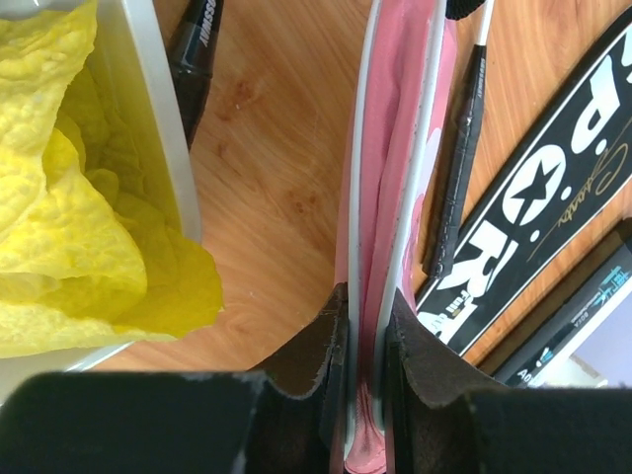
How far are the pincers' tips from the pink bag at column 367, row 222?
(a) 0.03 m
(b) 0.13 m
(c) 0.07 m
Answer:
a
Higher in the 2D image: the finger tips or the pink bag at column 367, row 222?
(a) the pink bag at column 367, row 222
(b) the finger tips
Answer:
a
